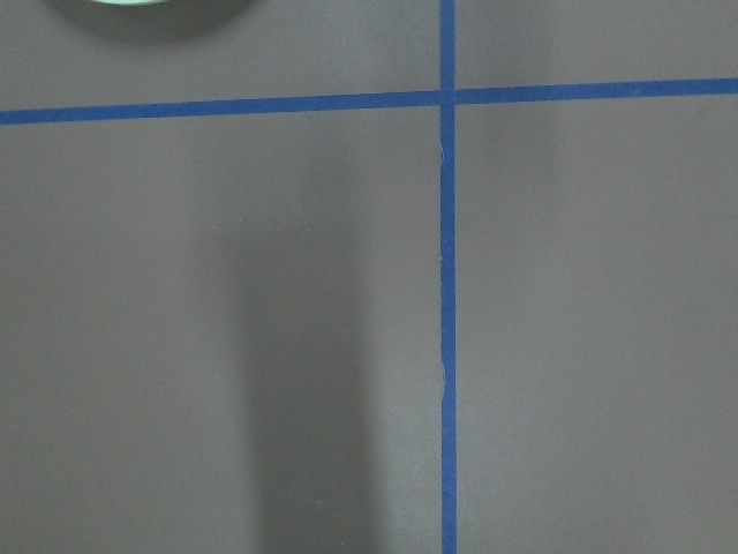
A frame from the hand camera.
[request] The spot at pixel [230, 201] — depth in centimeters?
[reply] 38.4 centimetres
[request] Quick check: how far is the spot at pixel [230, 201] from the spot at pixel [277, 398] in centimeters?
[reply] 14.7 centimetres
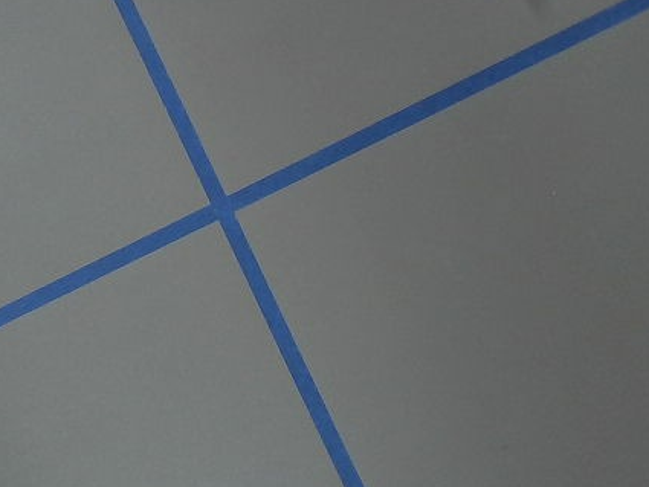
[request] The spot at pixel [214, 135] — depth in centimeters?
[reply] 40.1 centimetres
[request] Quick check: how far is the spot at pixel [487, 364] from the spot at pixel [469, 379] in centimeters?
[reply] 1.3 centimetres
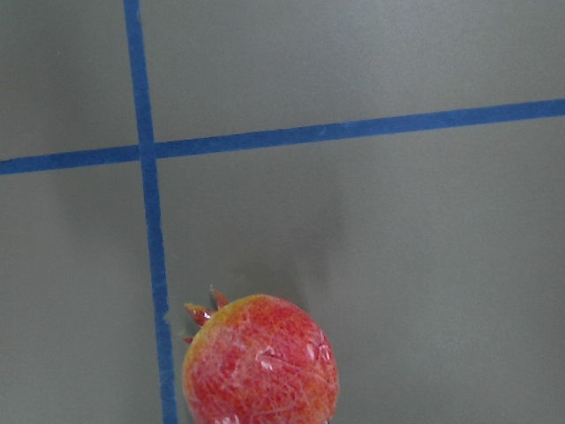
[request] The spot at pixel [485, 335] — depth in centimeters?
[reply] 24.5 centimetres
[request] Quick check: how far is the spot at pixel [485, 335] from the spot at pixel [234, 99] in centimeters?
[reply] 20.9 centimetres
